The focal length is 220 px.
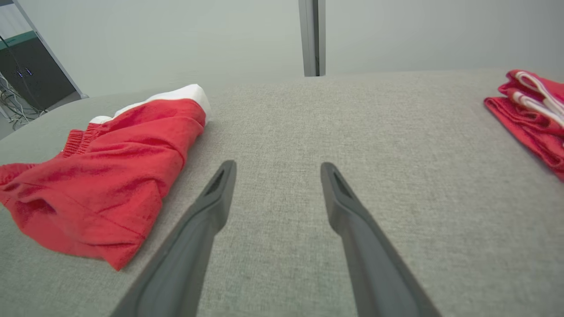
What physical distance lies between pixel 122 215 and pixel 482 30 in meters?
0.745

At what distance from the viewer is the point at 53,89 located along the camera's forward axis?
1.394m

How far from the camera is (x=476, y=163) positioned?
168mm

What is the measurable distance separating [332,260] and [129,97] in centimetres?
47.5

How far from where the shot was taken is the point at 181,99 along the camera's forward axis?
21.6cm

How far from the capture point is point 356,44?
0.566 m

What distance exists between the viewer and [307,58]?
0.621 meters

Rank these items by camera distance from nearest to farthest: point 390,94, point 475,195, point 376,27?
point 475,195
point 390,94
point 376,27

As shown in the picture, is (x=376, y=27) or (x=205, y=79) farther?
(x=205, y=79)

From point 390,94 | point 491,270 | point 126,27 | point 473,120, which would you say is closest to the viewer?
point 491,270

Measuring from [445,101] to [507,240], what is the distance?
17.2 centimetres

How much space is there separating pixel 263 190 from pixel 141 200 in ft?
0.300

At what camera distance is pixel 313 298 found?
0.119 metres

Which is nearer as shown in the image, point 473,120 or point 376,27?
point 473,120

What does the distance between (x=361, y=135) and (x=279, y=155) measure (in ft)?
0.271

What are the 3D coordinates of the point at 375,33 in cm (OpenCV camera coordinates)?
(24.1, -31.0, 54.1)

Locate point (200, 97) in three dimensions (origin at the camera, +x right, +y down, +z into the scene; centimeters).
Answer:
(-8.7, -6.4, 23.8)

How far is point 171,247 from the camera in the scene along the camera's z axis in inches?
2.53

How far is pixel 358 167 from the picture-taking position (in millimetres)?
180

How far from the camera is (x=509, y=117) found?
196 mm

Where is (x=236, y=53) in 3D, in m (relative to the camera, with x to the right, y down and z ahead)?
(-0.131, -0.308, 0.651)

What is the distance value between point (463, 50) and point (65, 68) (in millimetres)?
1351

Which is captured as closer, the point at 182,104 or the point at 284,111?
the point at 182,104
